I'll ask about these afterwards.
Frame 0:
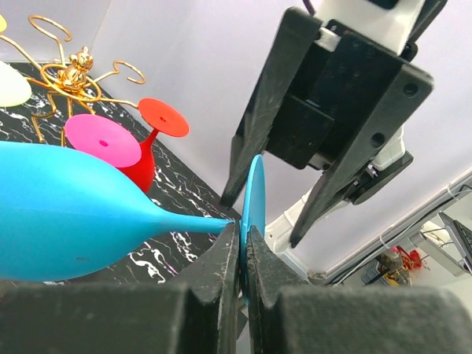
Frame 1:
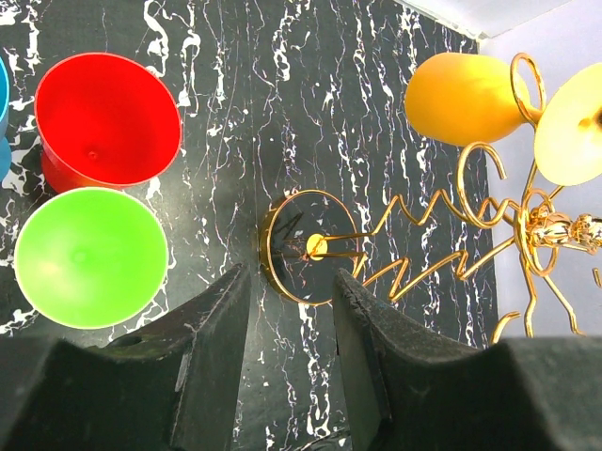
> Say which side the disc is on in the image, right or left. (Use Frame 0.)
left
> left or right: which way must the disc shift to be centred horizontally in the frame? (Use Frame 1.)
left
